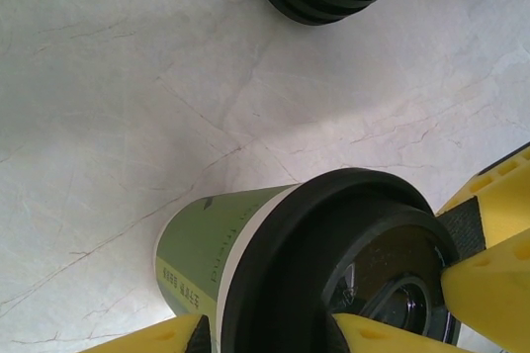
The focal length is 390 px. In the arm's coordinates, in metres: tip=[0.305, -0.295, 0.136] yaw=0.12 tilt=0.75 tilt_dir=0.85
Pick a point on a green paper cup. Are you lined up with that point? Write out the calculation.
Green paper cup: pixel (200, 245)
Going straight down, the gripper lands at: (261, 331)
Error right in the image: about 0.007 m, ignoring height (the point only appears left of the landing spot because of the viewpoint)
Error up in the image: about 0.015 m
Image right, in the arm's axes = (cos(yaw), sin(yaw)) = (cos(0.12), sin(0.12)) = (0.993, 0.120)
Image up, in the arm's axes = (-sin(yaw), cos(yaw)) = (-0.120, 0.993)
Move = error right * image right + error up * image up = 0.007 * (0.993, 0.120) + 0.015 * (-0.120, 0.993) = (0.005, 0.016) m
New position = tip + move = (0.305, -0.295) + (0.005, 0.016) = (0.310, -0.279) m
Distance to move = sqrt(0.005^2 + 0.016^2) = 0.017 m
Lined up (within 0.02 m)? 0.017 < 0.02, so yes
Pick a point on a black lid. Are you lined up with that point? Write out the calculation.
Black lid: pixel (289, 285)
Going straight down, the gripper lands at: (261, 331)
Error right in the image: about 0.005 m
Error up in the image: about 0.011 m
Image right, in the arm's axes = (cos(yaw), sin(yaw)) = (cos(0.12), sin(0.12)) = (0.993, 0.120)
Image up, in the arm's axes = (-sin(yaw), cos(yaw)) = (-0.120, 0.993)
Move = error right * image right + error up * image up = 0.005 * (0.993, 0.120) + 0.011 * (-0.120, 0.993) = (0.004, 0.012) m
New position = tip + move = (0.305, -0.295) + (0.004, 0.012) = (0.309, -0.283) m
Distance to move = sqrt(0.004^2 + 0.012^2) = 0.013 m
Lined up (within 0.02 m)? 0.013 < 0.02, so yes
